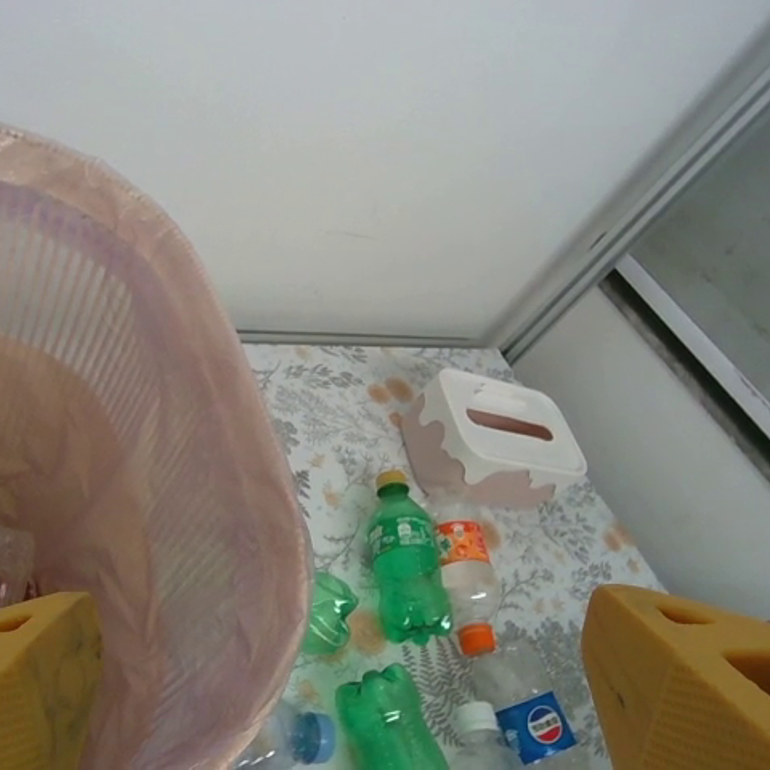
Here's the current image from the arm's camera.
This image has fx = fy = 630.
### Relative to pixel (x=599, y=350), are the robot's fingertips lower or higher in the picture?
Lower

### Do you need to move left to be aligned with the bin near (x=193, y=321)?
Yes

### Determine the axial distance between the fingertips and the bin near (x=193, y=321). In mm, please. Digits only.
164

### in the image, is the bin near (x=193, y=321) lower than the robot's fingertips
No

